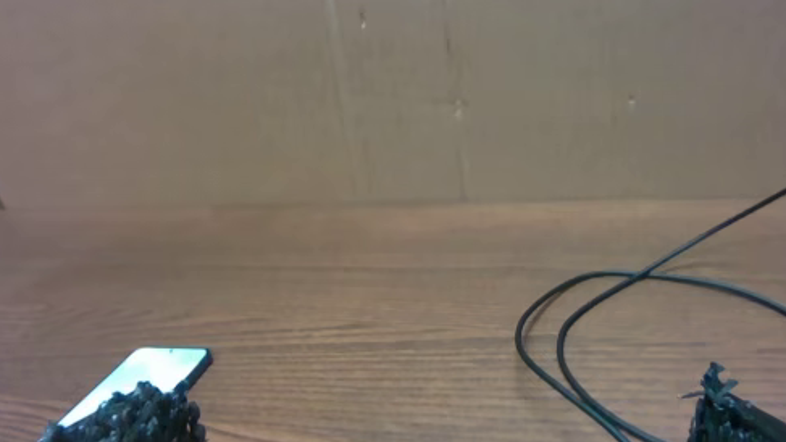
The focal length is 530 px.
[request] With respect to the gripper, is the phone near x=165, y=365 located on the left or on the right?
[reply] left
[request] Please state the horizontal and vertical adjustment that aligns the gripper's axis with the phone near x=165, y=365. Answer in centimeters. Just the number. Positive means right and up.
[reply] [-22.3, -20.5]
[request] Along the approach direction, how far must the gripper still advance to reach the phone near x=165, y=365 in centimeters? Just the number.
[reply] 25.8
